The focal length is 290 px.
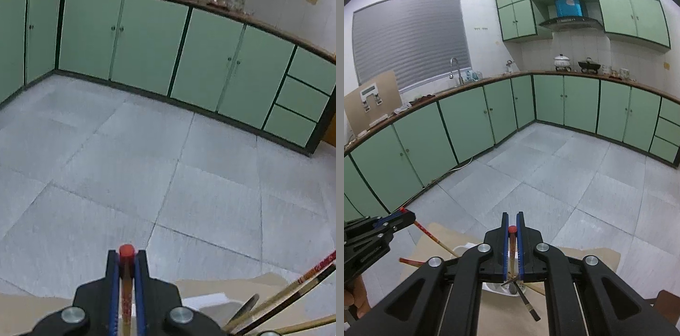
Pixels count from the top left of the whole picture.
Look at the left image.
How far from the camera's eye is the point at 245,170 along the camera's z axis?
5.544 feet

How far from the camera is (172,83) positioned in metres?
2.052

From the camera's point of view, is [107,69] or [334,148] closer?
[107,69]

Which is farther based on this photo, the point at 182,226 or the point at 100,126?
the point at 100,126

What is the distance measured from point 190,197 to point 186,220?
157mm

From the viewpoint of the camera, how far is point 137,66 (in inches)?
79.75

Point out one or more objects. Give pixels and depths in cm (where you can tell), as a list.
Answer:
- white dish (206, 300): 26.2 cm
- grey tiled floor (124, 164): 144.0 cm
- red-capped chopstick (125, 296)

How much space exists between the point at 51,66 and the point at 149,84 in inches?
30.88

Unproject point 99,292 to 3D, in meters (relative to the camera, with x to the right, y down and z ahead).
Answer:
(-0.022, 0.042, 0.090)

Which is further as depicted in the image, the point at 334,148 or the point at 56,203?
the point at 334,148

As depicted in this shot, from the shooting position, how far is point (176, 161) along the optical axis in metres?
1.577

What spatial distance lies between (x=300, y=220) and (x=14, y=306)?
149.9cm

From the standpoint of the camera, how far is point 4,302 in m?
0.302

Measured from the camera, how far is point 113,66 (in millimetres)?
2060

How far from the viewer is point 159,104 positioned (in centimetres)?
211.5

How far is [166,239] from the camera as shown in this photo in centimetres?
113.5

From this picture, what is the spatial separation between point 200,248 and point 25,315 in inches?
35.87

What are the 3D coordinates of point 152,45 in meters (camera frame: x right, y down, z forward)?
(-0.087, -0.868, 1.911)
